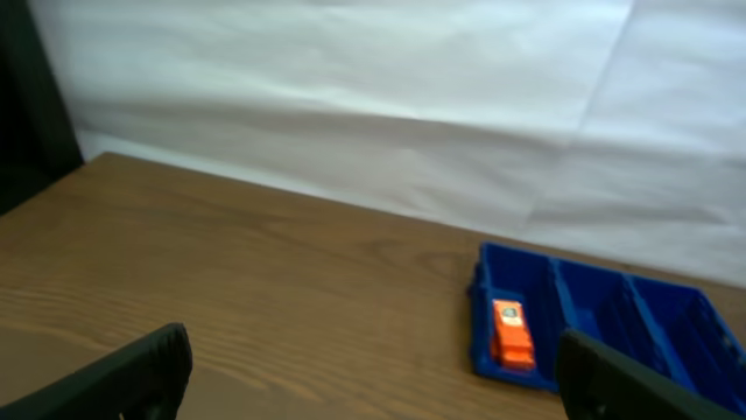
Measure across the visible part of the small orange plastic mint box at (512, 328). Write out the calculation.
Physical size ≈ 8.1 cm
Edge pixels: (512, 301), (512, 368)
Size in pixels = 368 - 301 = 67 px
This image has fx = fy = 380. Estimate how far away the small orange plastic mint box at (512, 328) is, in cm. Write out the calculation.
Distance from the camera = focal length × physical size / size in pixels = 380 × 8.1 / 67 = 45.9 cm
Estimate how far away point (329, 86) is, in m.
0.57
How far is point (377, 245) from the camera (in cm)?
61.0
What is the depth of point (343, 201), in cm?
68.8
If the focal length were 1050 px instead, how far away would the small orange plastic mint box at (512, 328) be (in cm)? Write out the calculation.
Distance from the camera = focal length × physical size / size in pixels = 1050 × 8.1 / 67 = 126.9 cm
